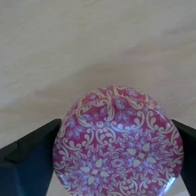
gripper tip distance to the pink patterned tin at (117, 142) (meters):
0.032
